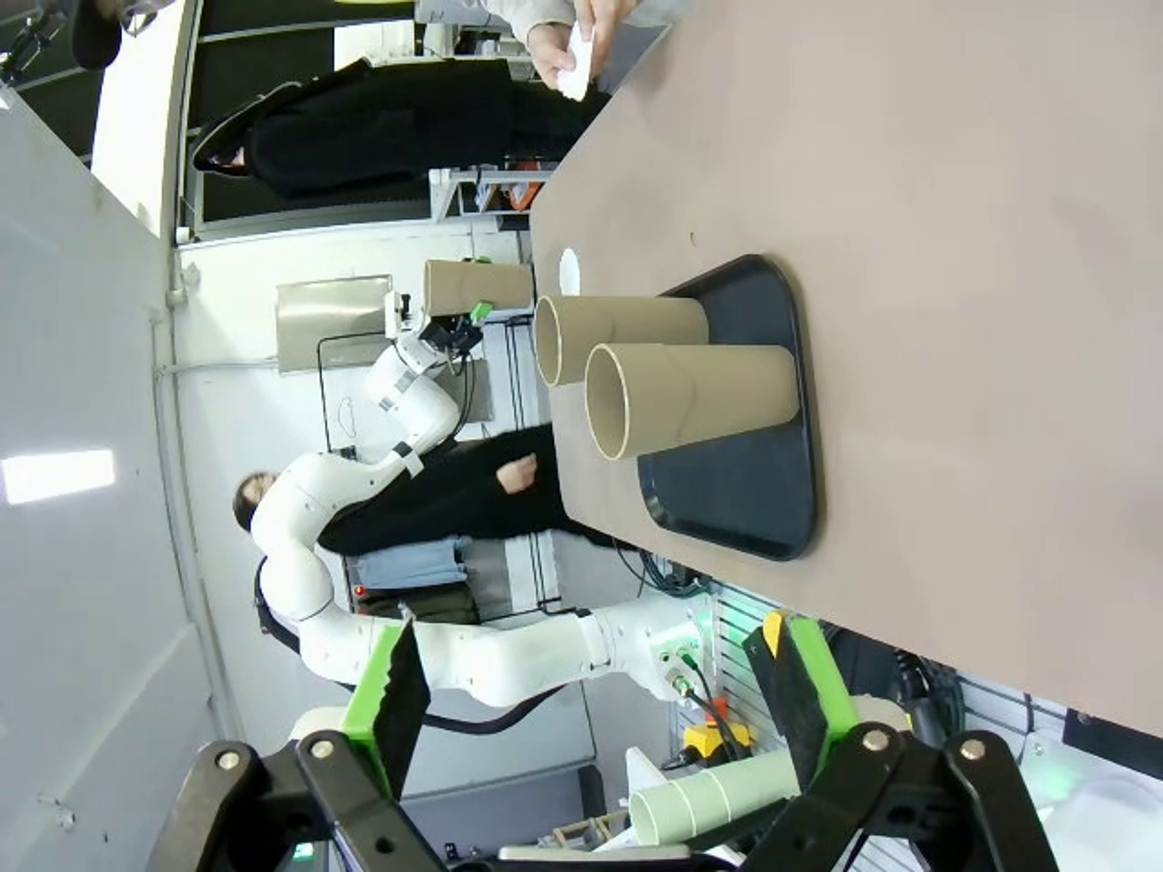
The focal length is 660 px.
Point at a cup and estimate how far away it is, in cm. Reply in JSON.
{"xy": [656, 398], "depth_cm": 45.1}
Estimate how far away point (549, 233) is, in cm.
107.3
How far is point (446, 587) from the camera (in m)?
4.055
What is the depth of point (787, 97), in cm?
45.5
